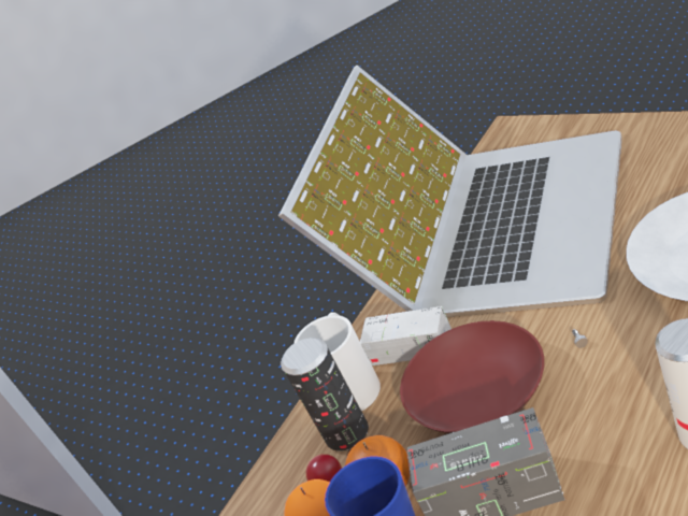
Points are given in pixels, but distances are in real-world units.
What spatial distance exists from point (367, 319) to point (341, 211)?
0.463 feet

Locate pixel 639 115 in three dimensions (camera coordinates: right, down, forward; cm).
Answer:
(42.7, -20.6, 137.0)

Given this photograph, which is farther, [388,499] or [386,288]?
[386,288]

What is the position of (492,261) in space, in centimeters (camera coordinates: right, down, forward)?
(19.0, 0.5, 121.4)

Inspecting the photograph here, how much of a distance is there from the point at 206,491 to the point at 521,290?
1.43 m

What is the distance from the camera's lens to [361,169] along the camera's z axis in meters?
1.27

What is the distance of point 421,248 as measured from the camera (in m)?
1.26

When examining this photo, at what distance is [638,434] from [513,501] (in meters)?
0.14

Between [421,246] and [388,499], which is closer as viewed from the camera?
[388,499]

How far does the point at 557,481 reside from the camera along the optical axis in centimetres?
89.4

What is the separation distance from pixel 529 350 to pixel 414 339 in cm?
14.1

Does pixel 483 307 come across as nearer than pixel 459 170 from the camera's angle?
Yes

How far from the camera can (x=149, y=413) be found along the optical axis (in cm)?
268.3

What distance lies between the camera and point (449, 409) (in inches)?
41.58

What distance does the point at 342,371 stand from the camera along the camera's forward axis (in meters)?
1.08

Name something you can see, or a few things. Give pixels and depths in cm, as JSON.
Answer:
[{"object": "box", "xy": [401, 334], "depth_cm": 112.8}, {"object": "bowl", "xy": [472, 375], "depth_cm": 108.3}, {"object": "can", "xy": [325, 393], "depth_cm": 101.7}]

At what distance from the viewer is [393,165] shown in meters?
1.32

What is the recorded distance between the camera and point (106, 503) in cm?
230.6
